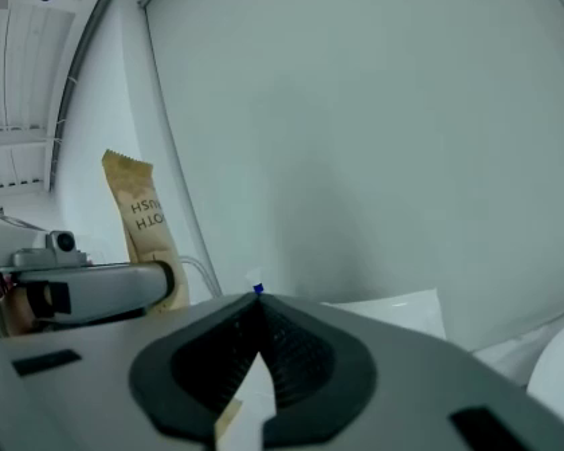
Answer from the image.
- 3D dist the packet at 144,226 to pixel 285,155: 0.494 metres.
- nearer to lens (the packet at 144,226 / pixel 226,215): The packet at 144,226.
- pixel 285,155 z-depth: 0.551 metres.
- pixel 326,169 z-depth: 0.515 metres.
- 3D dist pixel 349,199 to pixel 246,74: 0.501 metres.
